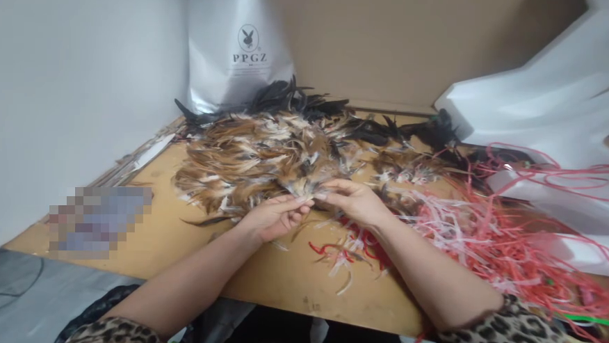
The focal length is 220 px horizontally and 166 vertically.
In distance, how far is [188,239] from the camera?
333 mm

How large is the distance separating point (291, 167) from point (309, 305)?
0.271 m

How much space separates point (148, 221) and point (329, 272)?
13.89 inches

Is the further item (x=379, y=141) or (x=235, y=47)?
(x=379, y=141)

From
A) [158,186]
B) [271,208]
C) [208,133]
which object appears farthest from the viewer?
[208,133]

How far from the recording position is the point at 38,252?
0.867 feet

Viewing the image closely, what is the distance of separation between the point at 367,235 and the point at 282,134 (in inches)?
11.14

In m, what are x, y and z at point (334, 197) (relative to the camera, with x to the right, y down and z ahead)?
(0.041, 0.052, 0.330)

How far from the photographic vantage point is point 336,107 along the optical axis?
739 millimetres

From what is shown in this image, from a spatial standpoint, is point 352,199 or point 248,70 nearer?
point 352,199

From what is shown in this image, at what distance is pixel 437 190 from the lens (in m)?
0.525

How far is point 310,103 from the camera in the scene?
655mm

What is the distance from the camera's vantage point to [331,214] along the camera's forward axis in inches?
16.31

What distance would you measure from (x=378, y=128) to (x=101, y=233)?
0.722 meters

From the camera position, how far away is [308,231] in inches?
15.07

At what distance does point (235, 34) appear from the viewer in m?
0.471

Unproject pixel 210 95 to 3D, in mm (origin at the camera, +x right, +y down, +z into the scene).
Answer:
(-247, -264, 563)

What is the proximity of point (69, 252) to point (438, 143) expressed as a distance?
865 millimetres

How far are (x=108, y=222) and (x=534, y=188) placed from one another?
75.6 centimetres

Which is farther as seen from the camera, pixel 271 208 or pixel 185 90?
pixel 185 90

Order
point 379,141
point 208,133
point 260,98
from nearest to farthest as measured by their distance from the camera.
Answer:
point 208,133, point 260,98, point 379,141

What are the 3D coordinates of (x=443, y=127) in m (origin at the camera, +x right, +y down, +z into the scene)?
(0.381, -0.159, 0.713)

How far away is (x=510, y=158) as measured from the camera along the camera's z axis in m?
0.624
